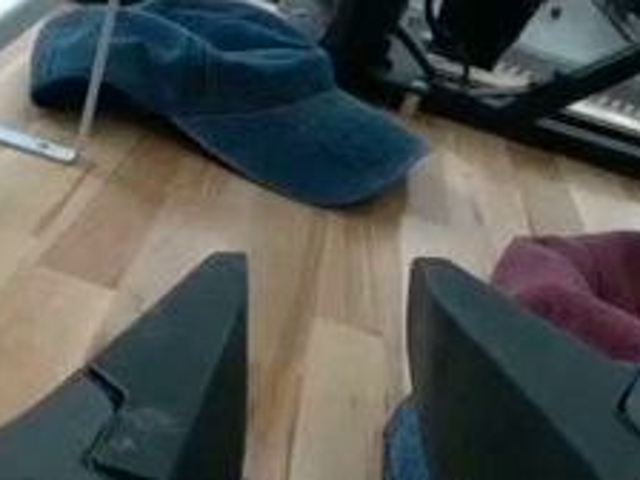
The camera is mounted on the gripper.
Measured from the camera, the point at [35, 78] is 54.2 centimeters away.
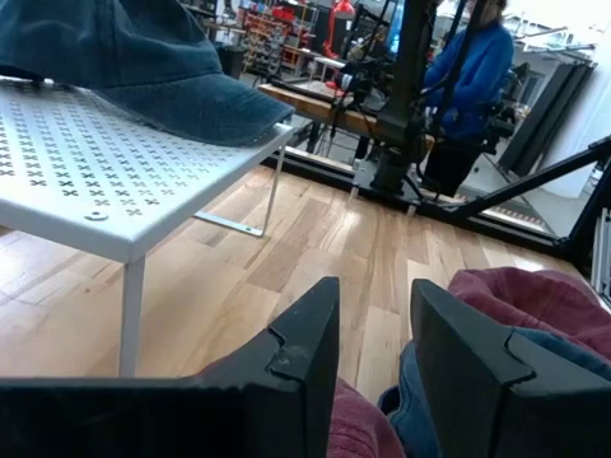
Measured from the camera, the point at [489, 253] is 66.4 centimeters away.
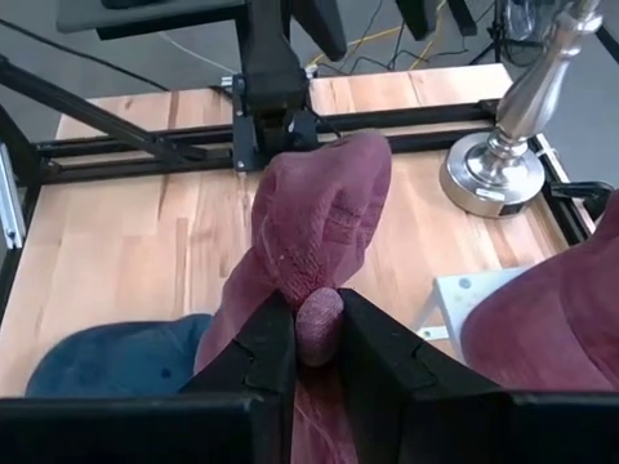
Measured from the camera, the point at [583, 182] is 56.3 centimeters away.
